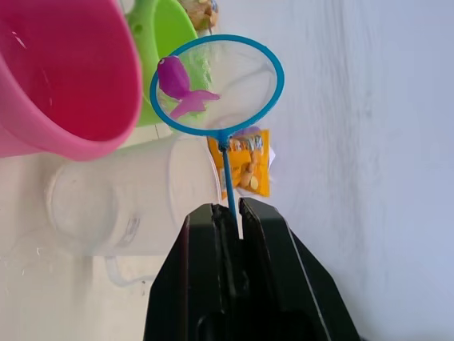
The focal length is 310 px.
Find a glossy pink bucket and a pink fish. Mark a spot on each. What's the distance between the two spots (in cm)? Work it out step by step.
Glossy pink bucket: pixel (46, 70), depth ≈ 20.2 cm
Pink fish: pixel (173, 76), depth ≈ 17.5 cm
Gap in the image plane ≈ 8.7 cm
Depth gap = 20.2 − 17.5 = 2.7 cm
Distance = √(gap in the image plane² + depth gap²) = √(8.7² + 2.7²) = 9.1 cm
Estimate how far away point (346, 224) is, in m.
0.719
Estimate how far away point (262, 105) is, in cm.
15.7
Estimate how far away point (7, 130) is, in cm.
13.3
